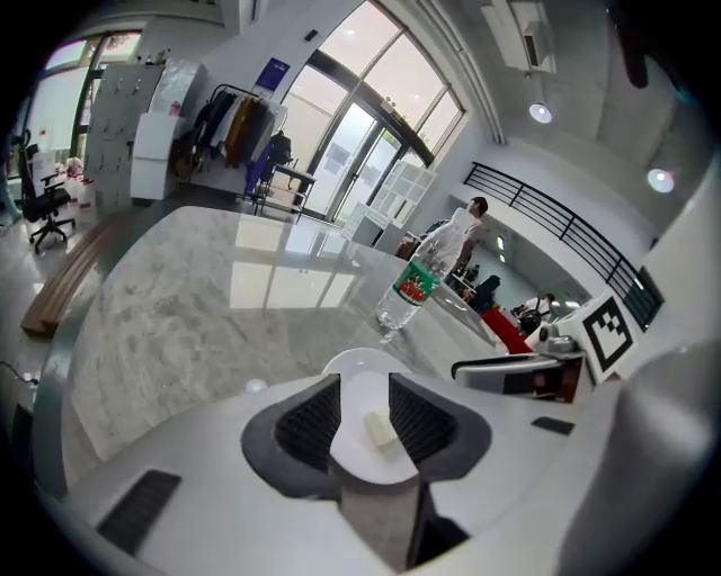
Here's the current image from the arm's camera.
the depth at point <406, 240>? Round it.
383 centimetres
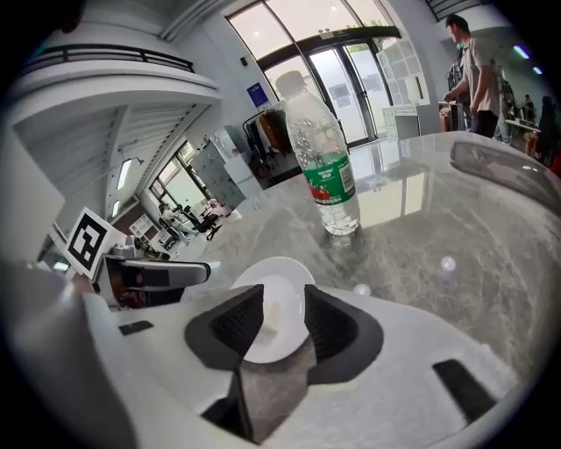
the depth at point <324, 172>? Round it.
15 centimetres
